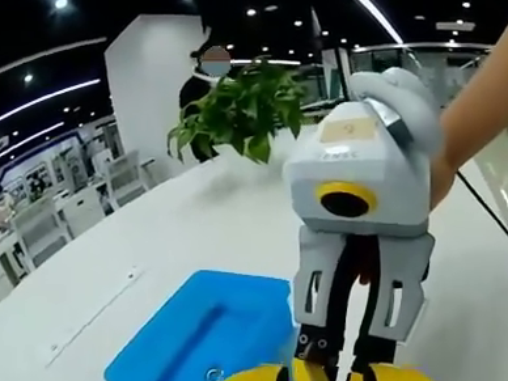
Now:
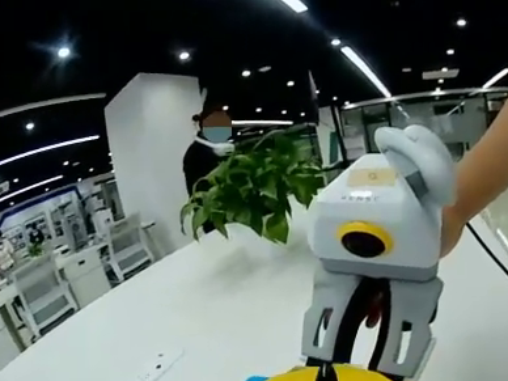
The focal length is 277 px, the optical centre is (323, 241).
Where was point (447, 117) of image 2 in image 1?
[460, 70]
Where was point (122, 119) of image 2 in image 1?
[122, 61]
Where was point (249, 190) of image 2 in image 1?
[233, 111]
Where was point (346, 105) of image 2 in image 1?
[356, 48]
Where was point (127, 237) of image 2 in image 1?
[126, 175]
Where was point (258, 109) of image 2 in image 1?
[264, 48]
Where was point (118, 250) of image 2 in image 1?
[117, 188]
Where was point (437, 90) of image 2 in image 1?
[451, 42]
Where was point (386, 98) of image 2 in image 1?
[398, 44]
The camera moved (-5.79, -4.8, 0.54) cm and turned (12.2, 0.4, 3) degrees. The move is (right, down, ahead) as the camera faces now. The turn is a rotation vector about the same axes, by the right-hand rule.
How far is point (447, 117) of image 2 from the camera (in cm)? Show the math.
Match in image 1: (460, 70)
Lens distortion: too large to triangulate
Depth ≈ 507.4 cm
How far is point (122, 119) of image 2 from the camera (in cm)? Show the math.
Match in image 1: (122, 61)
Lens distortion: too large to triangulate
Depth ≈ 259.5 cm
